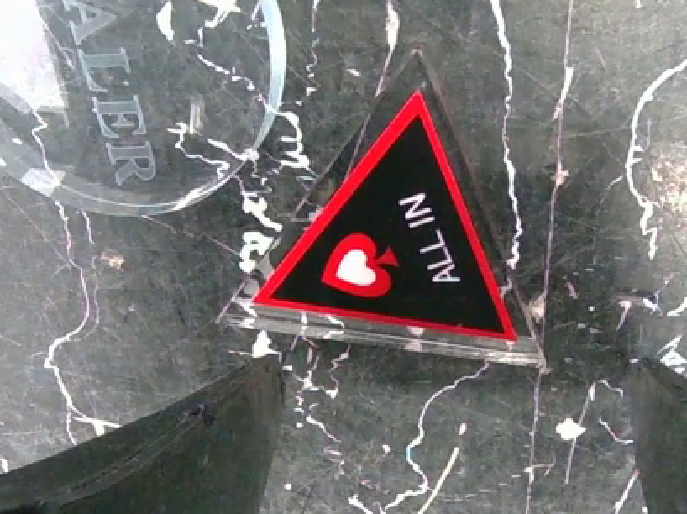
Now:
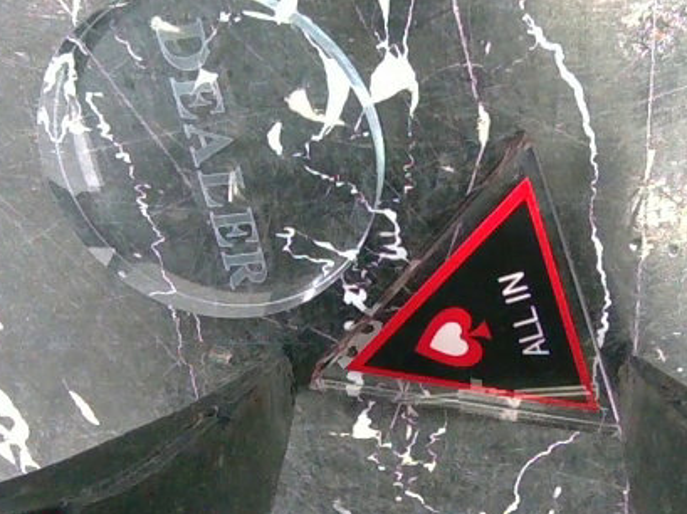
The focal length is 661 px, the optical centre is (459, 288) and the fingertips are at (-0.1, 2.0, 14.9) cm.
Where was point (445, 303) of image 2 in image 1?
[349, 225]
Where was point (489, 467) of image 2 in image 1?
[393, 398]
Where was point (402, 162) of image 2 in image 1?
[305, 60]
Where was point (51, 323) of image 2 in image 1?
out of view
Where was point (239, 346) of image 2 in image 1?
[132, 251]
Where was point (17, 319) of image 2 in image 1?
out of view
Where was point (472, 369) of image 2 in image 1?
[381, 299]
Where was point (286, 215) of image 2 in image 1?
[178, 109]
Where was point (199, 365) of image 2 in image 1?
[89, 268]
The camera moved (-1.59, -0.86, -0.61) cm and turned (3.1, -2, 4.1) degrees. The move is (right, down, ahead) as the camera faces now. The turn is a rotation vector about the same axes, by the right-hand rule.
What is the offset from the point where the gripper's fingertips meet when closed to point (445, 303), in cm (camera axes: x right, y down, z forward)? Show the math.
In image 1: (349, 225)
Lens distortion: small
Corrected for the turn = (349, 225) rotated by (-3.1, 2, -4.1) degrees = (370, 268)
Shift in x = 370 - 445 = -75 px
Pixels from centre = 370 - 459 = -89 px
Depth = (focal length * move right - pixels from centre * move ahead) / shift = (661 * (-1.59) - (-89) * (-0.61)) / (-75) = (-1050.99 - 54.29) / (-75) = -1105.28 / (-75) = 14.7 cm
Right of the camera = (x - centre x) * depth / focal length = (445 - 459) * 14.7 / 661 = -0.3 cm
Down from the camera = (y - centre y) * depth / focal length = (303 - 288) * 14.7 / 661 = 0.3 cm
Offset = (right, down, depth) - fingertips = (-0.3, 0.3, 14.7) - (-0.1, 2.0, 14.9) = (-0.2, -1.7, -0.2) cm
Between the fingers? maybe
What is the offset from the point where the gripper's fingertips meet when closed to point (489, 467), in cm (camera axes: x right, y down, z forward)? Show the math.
In image 1: (393, 398)
Lens distortion: small
Corrected for the turn = (393, 398) rotated by (-3.1, 2, -4.1) degrees = (425, 438)
Shift in x = 425 - 489 = -64 px
Pixels from centre = 425 - 459 = -34 px
Depth = (focal length * move right - pixels from centre * move ahead) / shift = (661 * (-1.59) - (-34) * (-0.61)) / (-64) = (-1050.99 - 20.74) / (-64) = -1071.73 / (-64) = 16.7 cm
Right of the camera = (x - centre x) * depth / focal length = (489 - 459) * 16.7 / 661 = 0.8 cm
Down from the camera = (y - centre y) * depth / focal length = (467 - 288) * 16.7 / 661 = 4.5 cm
Offset = (right, down, depth) - fingertips = (0.8, 4.5, 16.7) - (-0.1, 2.0, 14.9) = (0.9, 2.5, 1.8) cm
Between the fingers? no
